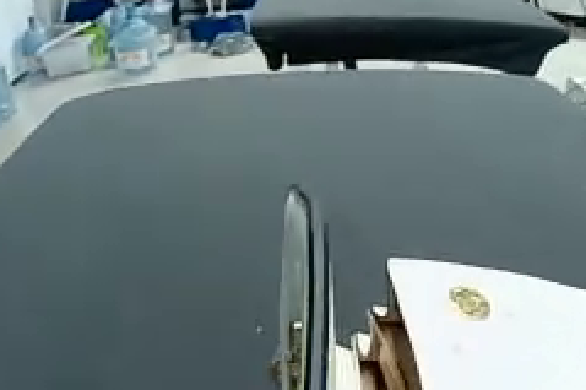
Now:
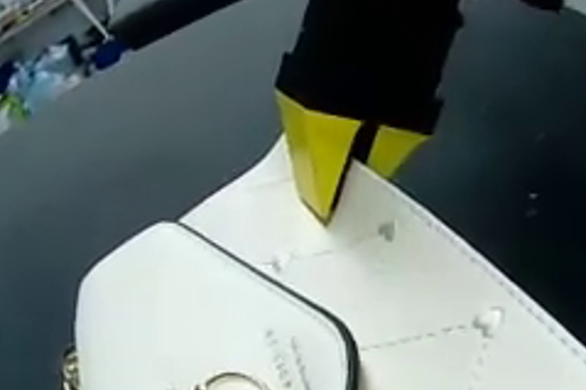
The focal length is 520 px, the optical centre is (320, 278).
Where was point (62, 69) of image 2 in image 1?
[158, 24]
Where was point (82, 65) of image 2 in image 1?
[177, 27]
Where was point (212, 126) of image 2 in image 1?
[388, 208]
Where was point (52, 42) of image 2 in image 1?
out of view
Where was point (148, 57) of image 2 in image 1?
[304, 84]
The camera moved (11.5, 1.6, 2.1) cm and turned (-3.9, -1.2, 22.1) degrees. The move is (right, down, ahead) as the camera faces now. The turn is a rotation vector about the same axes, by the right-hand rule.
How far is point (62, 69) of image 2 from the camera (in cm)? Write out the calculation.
Same point in image 1: (158, 24)
Lens distortion: too large to triangulate
Depth ~ 340.2 cm
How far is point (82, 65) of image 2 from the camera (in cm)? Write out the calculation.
Same point in image 1: (177, 27)
Lens distortion: too large to triangulate
Depth ~ 363.4 cm
